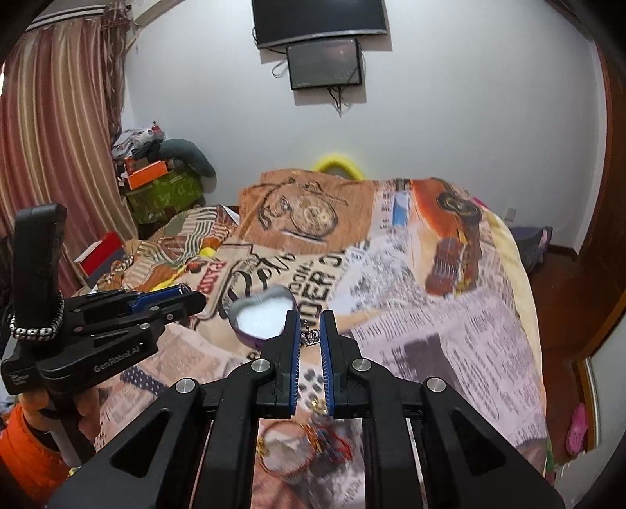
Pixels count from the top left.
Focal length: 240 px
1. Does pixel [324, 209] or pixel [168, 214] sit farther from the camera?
That's pixel [168, 214].
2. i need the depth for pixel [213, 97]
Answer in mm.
Pixel [213, 97] sits about 1281 millimeters away.
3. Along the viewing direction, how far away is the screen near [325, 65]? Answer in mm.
972 millimeters, roughly.
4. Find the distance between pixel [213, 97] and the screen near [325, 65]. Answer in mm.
It's about 796 millimeters.
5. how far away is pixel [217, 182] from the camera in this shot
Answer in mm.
Maybe 1696 millimeters.
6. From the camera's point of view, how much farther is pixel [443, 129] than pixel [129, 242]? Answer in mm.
Estimated 147 millimeters.
